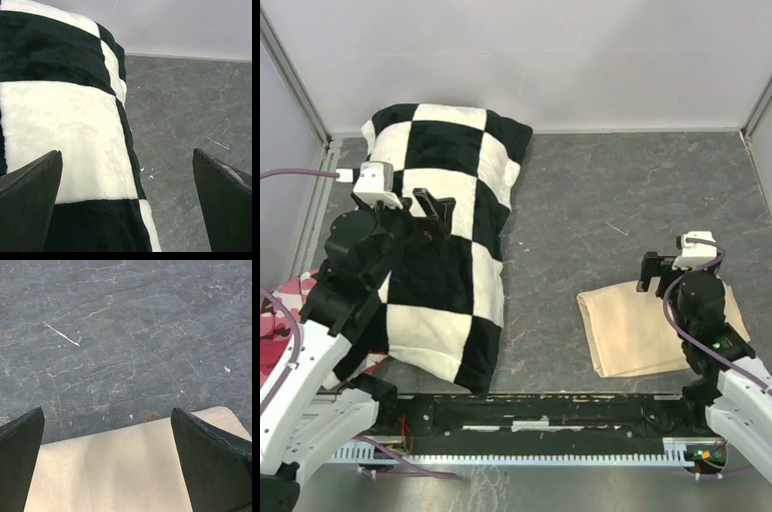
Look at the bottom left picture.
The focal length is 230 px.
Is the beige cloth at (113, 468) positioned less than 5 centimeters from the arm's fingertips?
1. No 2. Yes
1. No

